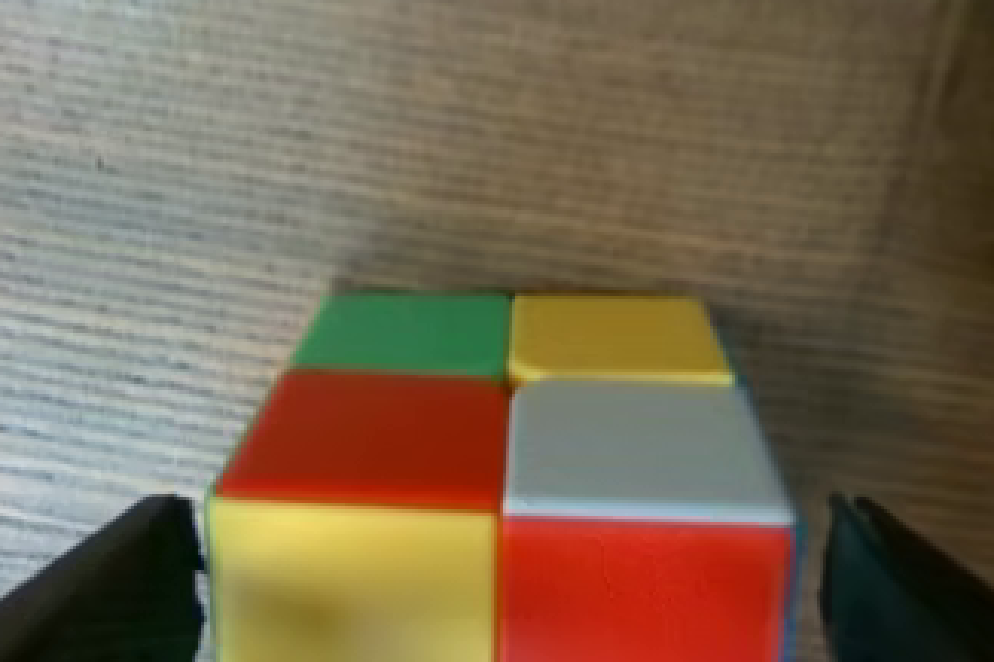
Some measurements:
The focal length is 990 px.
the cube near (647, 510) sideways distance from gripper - Right: 0.5 inches.
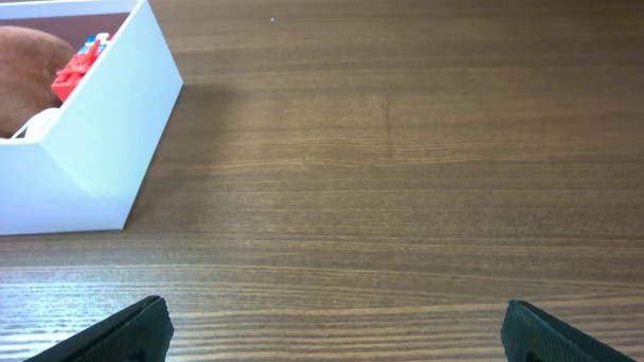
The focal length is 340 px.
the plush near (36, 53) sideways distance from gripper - Left: 9.7 inches.
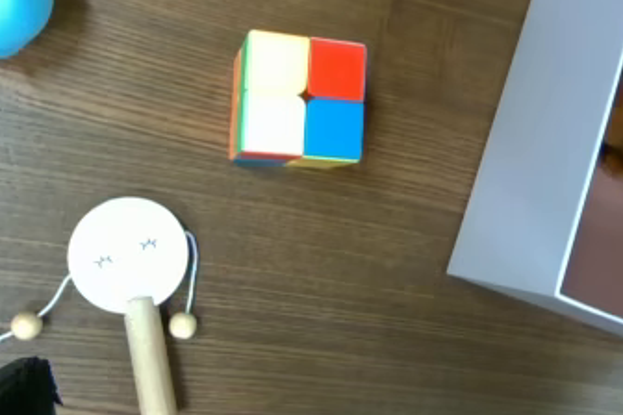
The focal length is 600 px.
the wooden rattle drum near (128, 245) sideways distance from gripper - Left: 3.7 inches.
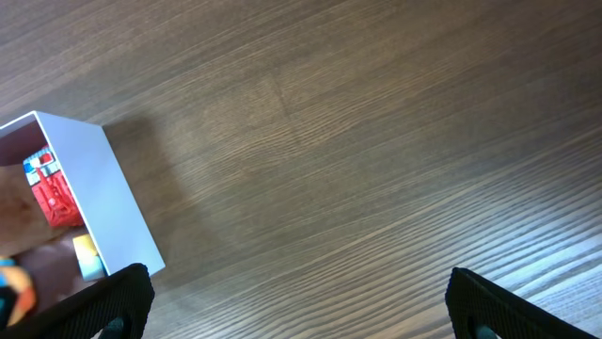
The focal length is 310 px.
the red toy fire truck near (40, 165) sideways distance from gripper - Left: 10.1 inches.
